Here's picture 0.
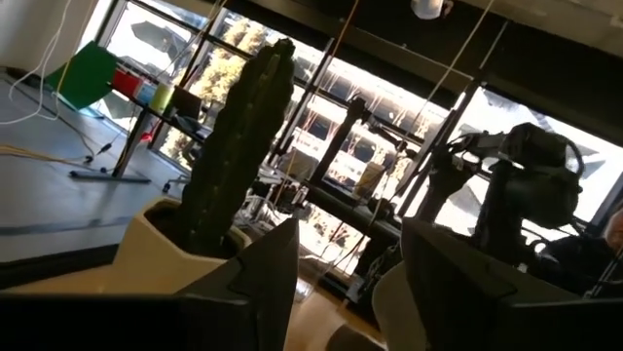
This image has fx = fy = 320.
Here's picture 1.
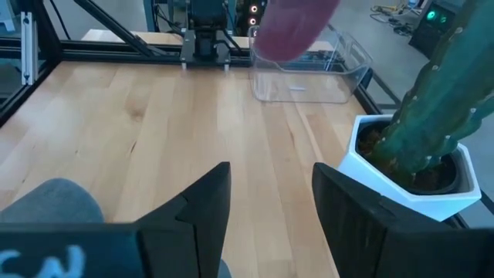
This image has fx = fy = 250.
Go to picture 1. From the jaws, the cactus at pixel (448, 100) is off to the right as seen in the photo.
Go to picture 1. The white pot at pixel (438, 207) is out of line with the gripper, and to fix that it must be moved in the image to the left.
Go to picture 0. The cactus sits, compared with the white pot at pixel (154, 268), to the right in the photo.
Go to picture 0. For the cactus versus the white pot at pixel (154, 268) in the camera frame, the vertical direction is up.
